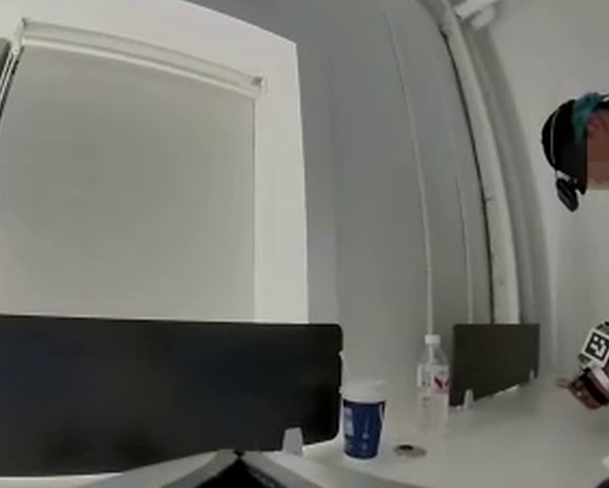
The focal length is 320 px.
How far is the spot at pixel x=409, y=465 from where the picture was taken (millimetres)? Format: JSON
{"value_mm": 497}

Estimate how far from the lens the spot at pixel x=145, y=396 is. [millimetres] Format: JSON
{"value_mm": 399}

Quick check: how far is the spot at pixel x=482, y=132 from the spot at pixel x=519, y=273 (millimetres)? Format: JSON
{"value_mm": 686}

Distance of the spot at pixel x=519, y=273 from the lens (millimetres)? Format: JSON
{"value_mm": 1445}

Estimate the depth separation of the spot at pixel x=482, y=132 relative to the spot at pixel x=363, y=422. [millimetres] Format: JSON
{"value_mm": 1045}

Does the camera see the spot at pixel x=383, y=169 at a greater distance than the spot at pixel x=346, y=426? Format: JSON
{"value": true}

